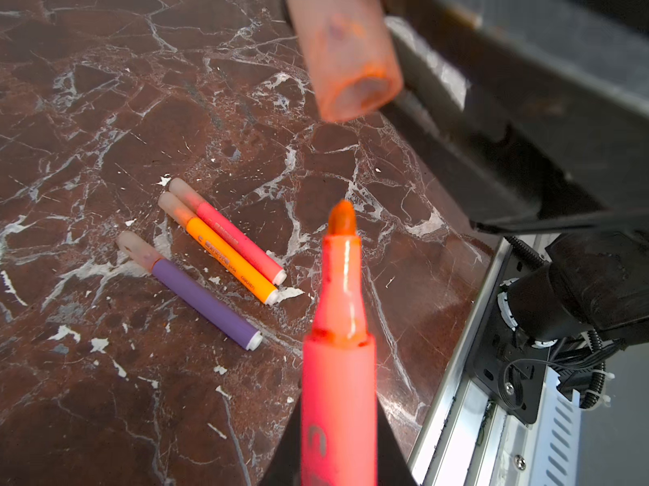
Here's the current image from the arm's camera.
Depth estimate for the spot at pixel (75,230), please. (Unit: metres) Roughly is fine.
0.23 metres
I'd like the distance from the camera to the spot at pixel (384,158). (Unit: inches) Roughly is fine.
15 inches
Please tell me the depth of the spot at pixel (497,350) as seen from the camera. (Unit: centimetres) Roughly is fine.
25 centimetres
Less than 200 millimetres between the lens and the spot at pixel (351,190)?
No
